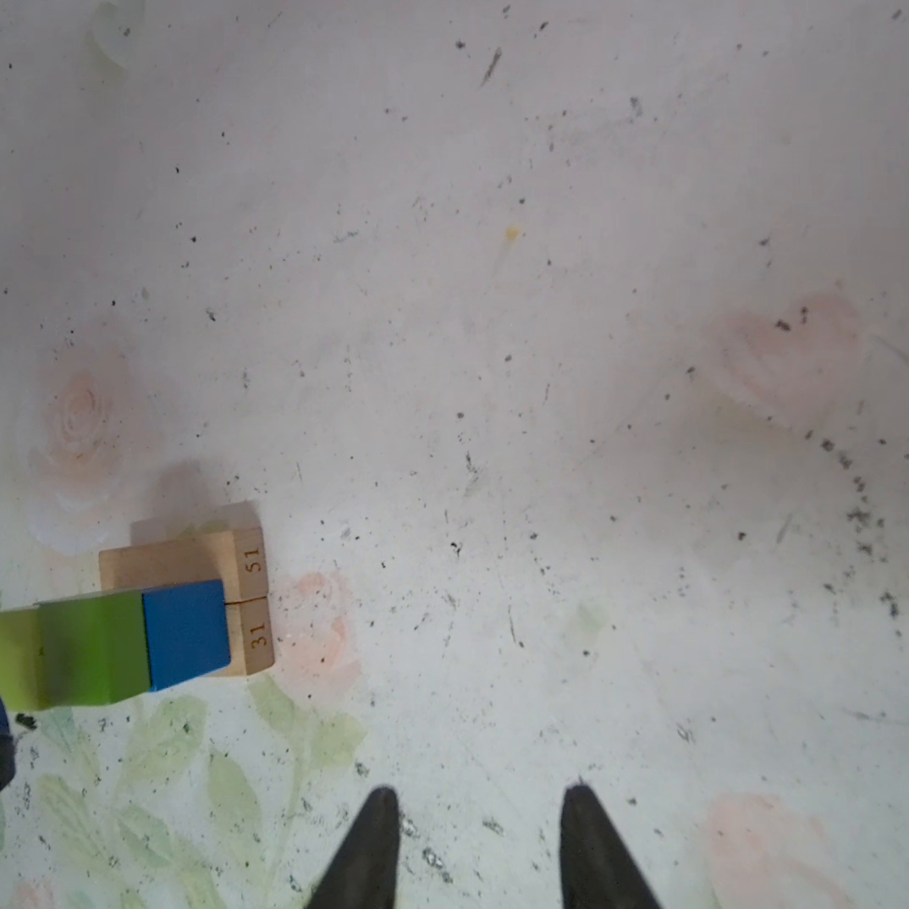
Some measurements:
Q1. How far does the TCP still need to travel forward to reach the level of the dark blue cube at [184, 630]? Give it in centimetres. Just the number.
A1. 9.1

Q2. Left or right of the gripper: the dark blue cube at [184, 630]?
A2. left

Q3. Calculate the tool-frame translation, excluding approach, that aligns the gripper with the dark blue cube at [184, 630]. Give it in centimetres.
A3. left 9.7 and down 3.7

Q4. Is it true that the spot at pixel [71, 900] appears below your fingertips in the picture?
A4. yes

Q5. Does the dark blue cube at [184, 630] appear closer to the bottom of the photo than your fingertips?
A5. no

